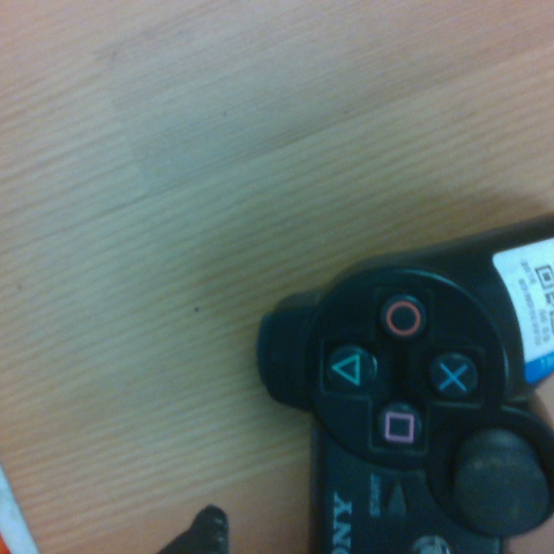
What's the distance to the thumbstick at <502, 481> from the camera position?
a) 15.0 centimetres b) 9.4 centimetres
a)
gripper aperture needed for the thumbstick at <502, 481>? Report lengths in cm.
1.9 centimetres
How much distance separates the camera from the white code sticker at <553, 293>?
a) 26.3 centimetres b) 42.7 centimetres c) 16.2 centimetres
c)
